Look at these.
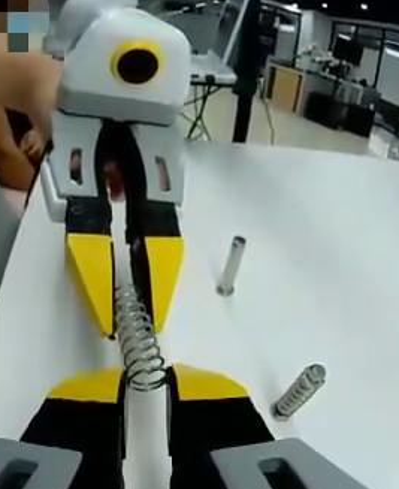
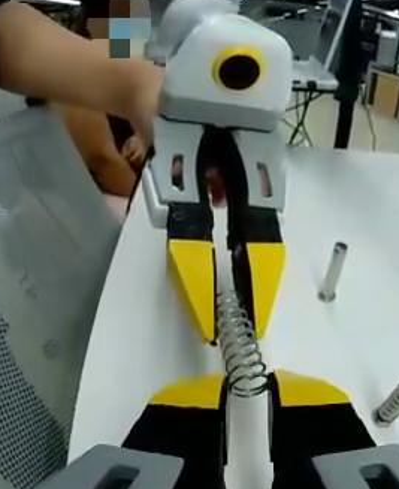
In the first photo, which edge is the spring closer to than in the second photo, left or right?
left
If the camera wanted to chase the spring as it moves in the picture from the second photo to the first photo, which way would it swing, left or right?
left
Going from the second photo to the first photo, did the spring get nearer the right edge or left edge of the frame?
left edge
